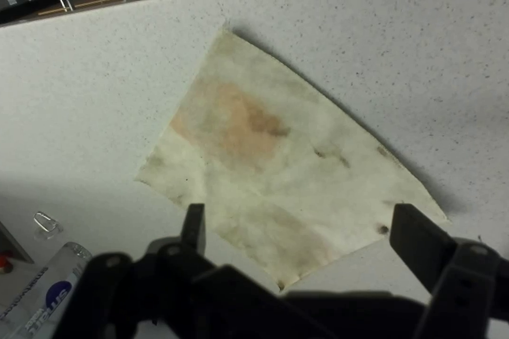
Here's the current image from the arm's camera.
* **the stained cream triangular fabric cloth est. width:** 28.4 cm
